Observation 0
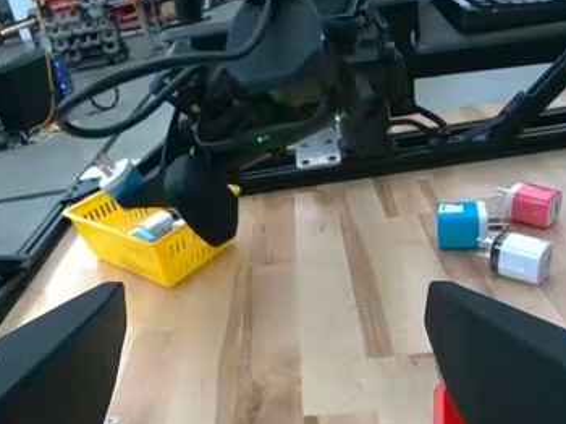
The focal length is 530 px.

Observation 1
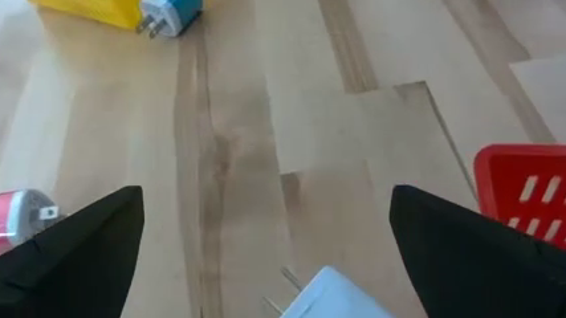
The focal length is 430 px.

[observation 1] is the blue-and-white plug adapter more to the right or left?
Left.

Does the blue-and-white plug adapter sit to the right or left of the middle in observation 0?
Right.

